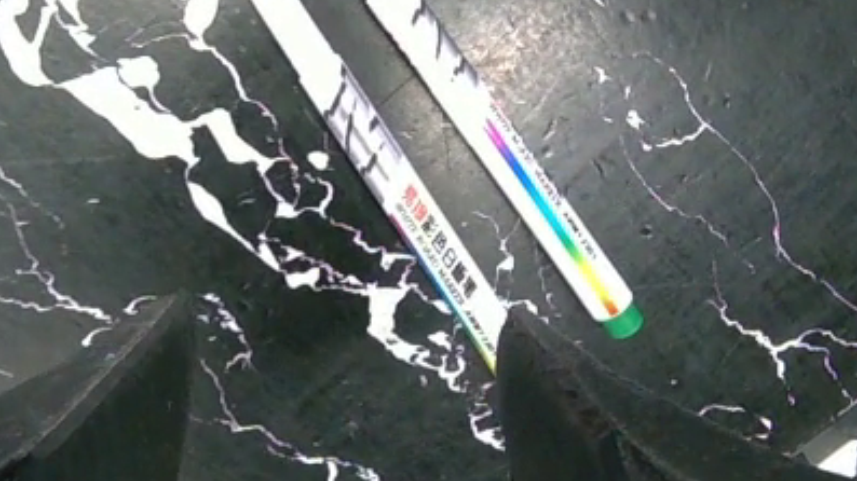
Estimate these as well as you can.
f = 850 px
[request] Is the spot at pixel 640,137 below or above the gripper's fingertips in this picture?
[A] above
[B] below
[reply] [A] above
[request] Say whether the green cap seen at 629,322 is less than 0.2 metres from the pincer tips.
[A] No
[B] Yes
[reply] [B] Yes
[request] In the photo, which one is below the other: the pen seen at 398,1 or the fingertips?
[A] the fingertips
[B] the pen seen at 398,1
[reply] [A] the fingertips
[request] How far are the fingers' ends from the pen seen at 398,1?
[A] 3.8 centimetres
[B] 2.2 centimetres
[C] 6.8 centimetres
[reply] [C] 6.8 centimetres
